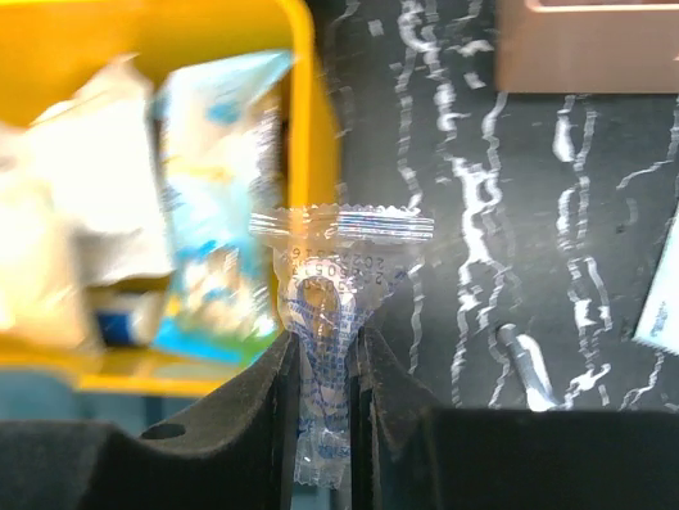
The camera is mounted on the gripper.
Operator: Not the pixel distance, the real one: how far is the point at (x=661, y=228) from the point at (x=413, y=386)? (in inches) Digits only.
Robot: 10.2
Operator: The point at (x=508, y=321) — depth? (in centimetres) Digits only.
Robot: 29.1
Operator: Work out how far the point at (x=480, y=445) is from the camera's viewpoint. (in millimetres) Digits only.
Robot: 32
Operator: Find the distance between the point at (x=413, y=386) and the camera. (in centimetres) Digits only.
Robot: 9.5
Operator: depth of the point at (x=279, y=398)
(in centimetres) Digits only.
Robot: 9.0
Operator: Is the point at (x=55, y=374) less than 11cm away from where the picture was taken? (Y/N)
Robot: N
